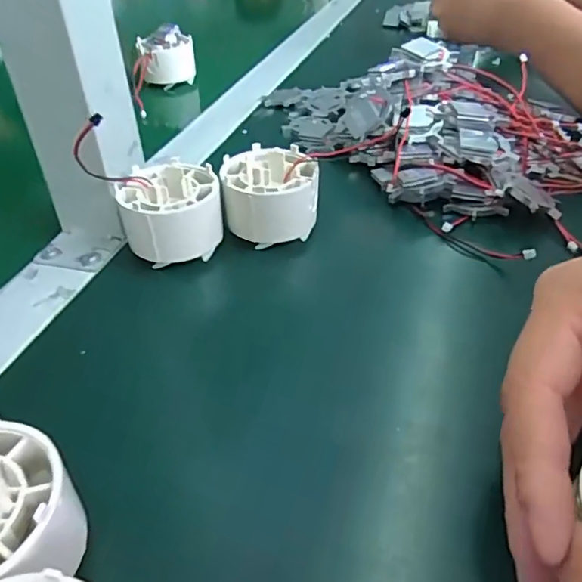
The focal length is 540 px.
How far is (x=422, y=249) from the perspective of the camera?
29.7cm

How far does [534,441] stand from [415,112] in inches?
10.08

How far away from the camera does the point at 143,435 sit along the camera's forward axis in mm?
240

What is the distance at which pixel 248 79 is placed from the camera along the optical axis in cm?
53.8

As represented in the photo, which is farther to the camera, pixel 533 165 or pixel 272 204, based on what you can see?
pixel 533 165

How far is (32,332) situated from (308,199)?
150mm

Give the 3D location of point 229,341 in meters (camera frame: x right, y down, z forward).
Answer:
(-0.031, 0.026, 0.275)

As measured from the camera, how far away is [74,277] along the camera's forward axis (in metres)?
0.278

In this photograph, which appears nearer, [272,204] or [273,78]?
[272,204]

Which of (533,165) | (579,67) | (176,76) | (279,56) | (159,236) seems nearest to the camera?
(159,236)

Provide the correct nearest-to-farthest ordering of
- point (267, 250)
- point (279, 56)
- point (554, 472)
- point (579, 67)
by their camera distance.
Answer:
point (554, 472) < point (267, 250) < point (579, 67) < point (279, 56)

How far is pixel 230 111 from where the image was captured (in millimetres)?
473

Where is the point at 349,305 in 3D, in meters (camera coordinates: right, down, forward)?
(0.031, 0.008, 0.289)

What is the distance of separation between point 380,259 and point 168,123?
33.2cm

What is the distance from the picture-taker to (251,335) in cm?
27.8

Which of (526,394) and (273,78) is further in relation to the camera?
(273,78)

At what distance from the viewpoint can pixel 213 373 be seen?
0.266m

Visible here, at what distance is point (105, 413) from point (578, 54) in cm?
40.2

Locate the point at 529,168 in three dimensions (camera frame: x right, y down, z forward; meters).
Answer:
(0.146, -0.075, 0.330)

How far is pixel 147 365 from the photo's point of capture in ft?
0.849

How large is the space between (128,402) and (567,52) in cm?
39.0

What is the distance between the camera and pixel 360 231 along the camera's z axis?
0.311m

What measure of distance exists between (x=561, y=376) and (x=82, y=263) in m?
0.234
